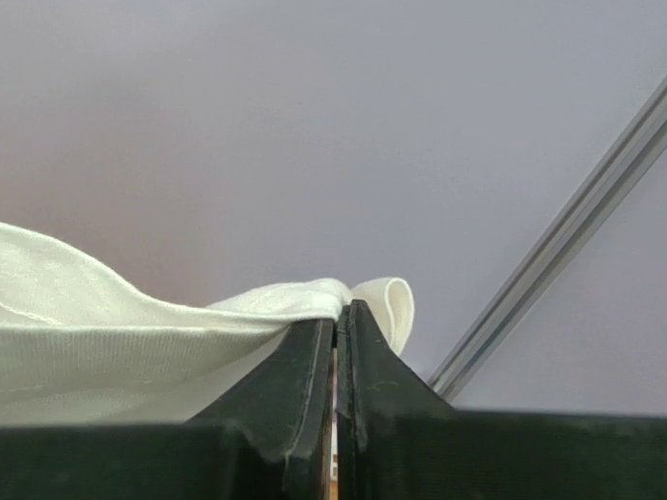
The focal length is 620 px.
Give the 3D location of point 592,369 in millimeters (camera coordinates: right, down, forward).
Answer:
(283, 131, 676)

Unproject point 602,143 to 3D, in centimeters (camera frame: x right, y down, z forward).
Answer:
(27.6, -10.9, 63.0)

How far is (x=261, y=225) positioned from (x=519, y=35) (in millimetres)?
326

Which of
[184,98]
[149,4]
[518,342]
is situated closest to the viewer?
[149,4]

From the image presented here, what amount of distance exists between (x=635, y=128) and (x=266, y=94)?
36.7cm

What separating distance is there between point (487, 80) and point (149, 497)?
602 mm

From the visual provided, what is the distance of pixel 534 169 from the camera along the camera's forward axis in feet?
2.129

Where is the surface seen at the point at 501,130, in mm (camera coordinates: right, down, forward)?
(169, -120, 620)

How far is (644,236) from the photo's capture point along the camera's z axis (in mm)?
623

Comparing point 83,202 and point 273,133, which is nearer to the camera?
point 273,133

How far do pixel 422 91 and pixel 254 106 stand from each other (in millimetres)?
163

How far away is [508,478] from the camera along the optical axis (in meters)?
0.032

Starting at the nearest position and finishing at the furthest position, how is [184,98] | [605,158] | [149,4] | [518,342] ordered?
[149,4] → [184,98] → [605,158] → [518,342]

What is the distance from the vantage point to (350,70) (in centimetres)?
57.8

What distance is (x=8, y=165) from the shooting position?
0.632 metres

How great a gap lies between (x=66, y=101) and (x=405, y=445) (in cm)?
63.3

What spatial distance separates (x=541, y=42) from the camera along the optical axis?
1.851ft

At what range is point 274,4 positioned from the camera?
539 mm

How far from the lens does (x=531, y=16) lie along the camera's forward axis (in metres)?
0.549

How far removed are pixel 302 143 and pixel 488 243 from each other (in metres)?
0.247

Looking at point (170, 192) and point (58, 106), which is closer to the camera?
point (58, 106)

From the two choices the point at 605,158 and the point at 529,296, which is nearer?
the point at 605,158

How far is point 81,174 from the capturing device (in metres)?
0.641
